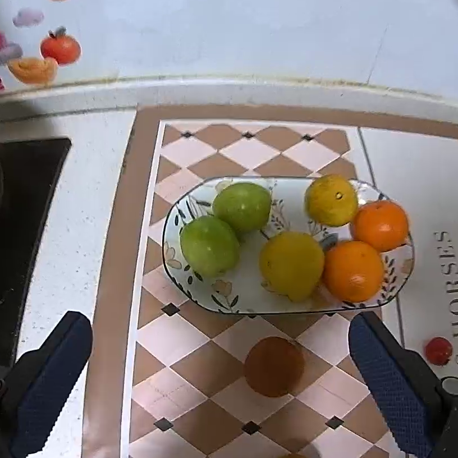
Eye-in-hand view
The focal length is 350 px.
To bring the large green fruit near (208,242) to the orange near (355,267), should the robot move it toward the left or the right side of the image?
(A) left
(B) right

(B)

quick one: does the orange near (355,267) move right or left to get to the floral plate near (239,292)?
(A) left
(B) right

(A)

In terms of width, is the large green fruit near (208,242) smaller than 1 in?
(A) No
(B) Yes

(A)

